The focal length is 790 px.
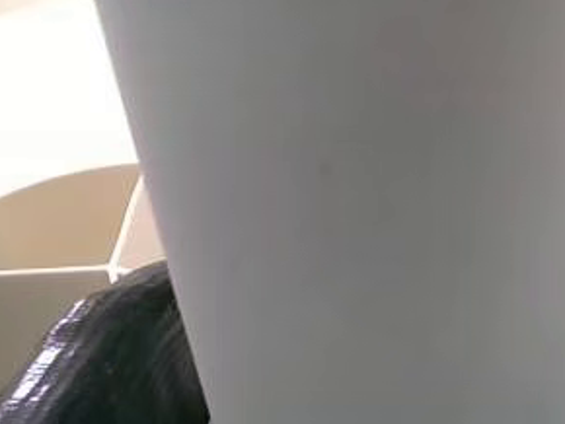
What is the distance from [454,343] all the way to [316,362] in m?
0.010

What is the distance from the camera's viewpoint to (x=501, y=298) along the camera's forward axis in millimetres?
53

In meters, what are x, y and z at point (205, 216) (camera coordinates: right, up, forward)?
(-0.005, 0.000, 0.058)

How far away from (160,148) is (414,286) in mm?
21

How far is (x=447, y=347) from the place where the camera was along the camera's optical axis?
5.5 cm

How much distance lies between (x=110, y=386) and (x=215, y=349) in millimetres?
11

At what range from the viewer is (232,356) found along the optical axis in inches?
2.49

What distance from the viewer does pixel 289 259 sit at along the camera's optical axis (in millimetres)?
56

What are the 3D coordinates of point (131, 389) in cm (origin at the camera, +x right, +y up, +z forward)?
(-1.3, -1.5, 7.0)

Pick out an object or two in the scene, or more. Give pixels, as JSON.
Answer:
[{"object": "table leg", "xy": [384, 127]}]

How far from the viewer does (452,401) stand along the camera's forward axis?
57 mm

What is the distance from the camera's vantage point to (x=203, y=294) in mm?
62

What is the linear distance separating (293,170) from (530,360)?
2.2 cm

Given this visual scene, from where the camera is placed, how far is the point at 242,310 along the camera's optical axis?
2.35 inches

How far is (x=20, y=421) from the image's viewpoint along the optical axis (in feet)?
0.220
